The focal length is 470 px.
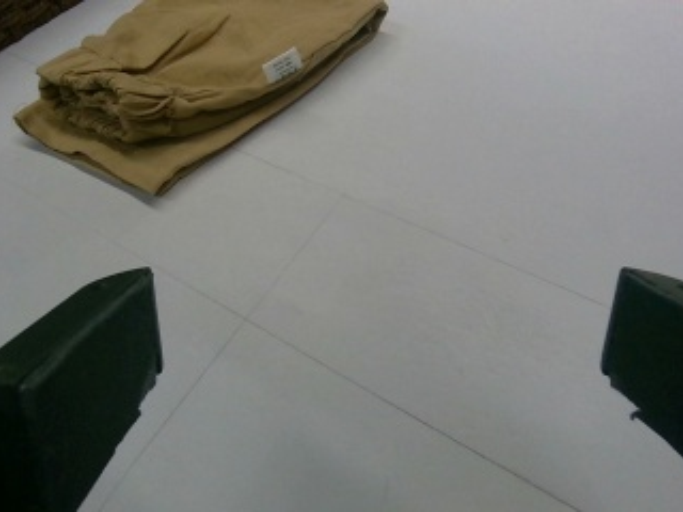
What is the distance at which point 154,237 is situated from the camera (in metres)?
0.260

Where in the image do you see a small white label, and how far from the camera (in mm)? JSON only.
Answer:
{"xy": [280, 65], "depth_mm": 289}

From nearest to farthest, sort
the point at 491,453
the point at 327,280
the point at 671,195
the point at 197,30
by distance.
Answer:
the point at 491,453 → the point at 327,280 → the point at 671,195 → the point at 197,30

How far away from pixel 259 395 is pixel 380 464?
60mm

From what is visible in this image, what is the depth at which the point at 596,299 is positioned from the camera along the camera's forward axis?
226 millimetres

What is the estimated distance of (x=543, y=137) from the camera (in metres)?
0.290

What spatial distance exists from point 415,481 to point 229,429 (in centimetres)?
8.1

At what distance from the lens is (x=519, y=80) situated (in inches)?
12.67

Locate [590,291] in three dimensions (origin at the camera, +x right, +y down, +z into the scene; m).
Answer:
(0.122, 0.017, 0.229)

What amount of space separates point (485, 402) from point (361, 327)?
6.4cm

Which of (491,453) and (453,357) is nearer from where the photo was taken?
(491,453)

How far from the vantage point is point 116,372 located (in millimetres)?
76

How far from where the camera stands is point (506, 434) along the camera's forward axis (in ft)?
0.634

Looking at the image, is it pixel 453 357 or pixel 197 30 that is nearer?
pixel 453 357

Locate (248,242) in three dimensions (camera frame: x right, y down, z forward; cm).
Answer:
(-5.1, -0.8, 25.6)

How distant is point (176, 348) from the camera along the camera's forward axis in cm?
22.2

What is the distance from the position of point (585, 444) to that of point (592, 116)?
0.209 meters

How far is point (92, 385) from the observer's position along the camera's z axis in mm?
69
